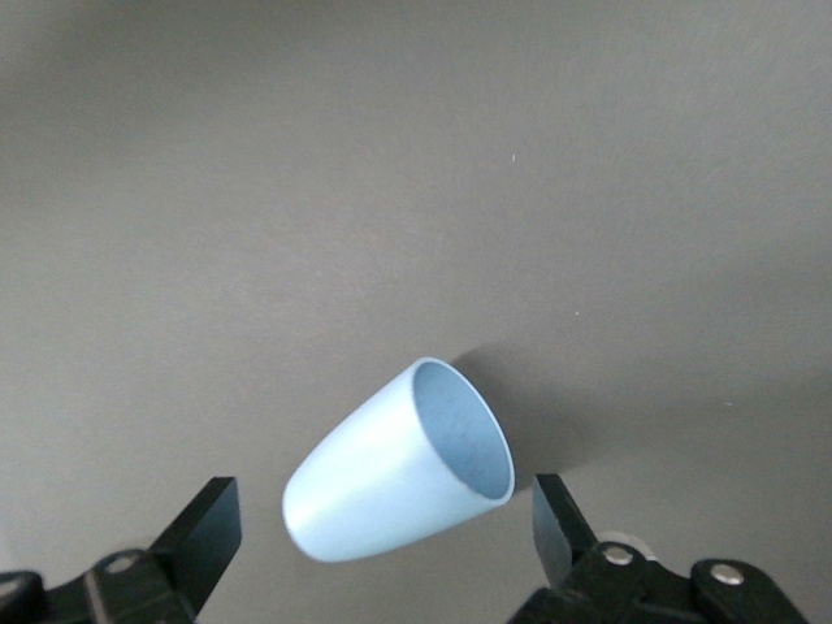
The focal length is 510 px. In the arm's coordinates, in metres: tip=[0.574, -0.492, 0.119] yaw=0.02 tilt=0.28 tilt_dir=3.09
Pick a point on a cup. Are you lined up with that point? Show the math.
Cup: at (390, 482)
Where the gripper would land: (419, 469)
Gap right in the picture ≈ -0.013 m
Gap up in the picture ≈ -0.008 m
Picture right, in the arm's axes = (cos(yaw), sin(yaw)) = (cos(0.02), sin(0.02)) = (1.000, 0.020)
Picture up, in the arm's axes = (-sin(yaw), cos(yaw)) = (-0.020, 1.000)
Move = gap right × picture right + gap up × picture up = -0.013 × (1.000, 0.020) + (-0.008) × (-0.020, 1.000) = (-0.013, -0.008) m
New position = tip + move = (0.574, -0.492) + (-0.013, -0.008) = (0.561, -0.500) m
Distance to move = √((-0.013)² + (-0.008)²) = 0.015 m
Lined up (within 0.02 m)? 0.015 < 0.02, so yes
